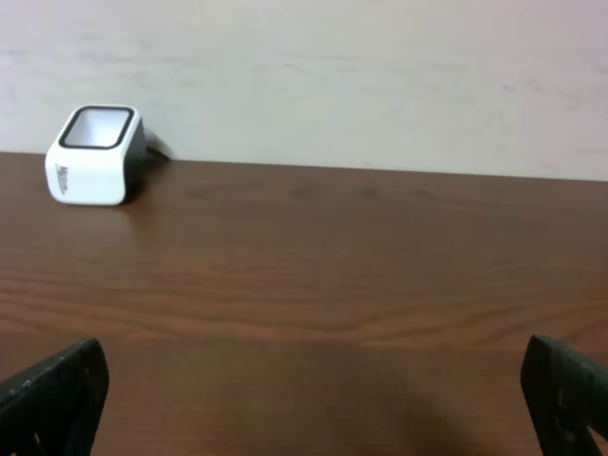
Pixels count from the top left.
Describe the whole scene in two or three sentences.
A brown wood-grain surface stretches out in front of a pale wall. A small white device with a dark-rimmed top sits near the wall on the left. Two black gripper fingers show at the lower left and lower right edges.
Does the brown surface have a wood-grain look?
Yes, it does.
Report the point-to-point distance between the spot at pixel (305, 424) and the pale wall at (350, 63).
0.454 metres
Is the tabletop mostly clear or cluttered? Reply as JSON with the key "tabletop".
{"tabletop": "mostly clear"}
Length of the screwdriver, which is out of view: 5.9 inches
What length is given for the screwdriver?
5.9 inches
